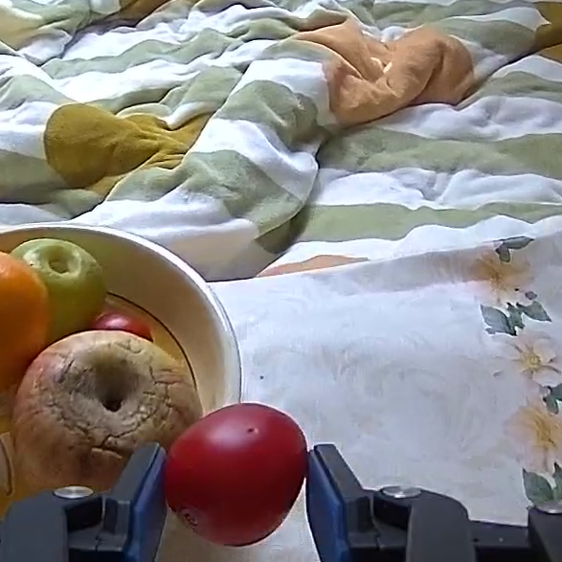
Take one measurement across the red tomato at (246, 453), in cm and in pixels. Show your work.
Physical span ≈ 2.8 cm
Endpoints: (195, 531), (276, 410)
Span in the image = √((276 - 195)² + (531 - 410)²) = 146 px
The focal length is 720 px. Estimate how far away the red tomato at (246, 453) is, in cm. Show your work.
Depth = focal length · physical span / span in the image = 720 · 2.8 / 146 = 13.8 cm
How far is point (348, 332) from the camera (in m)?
0.333
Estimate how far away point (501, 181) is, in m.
0.690
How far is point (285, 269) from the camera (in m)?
0.587
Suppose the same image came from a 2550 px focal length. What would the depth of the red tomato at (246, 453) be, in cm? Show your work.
Depth = focal length · physical span / span in the image = 2550 · 2.8 / 146 = 48.9 cm
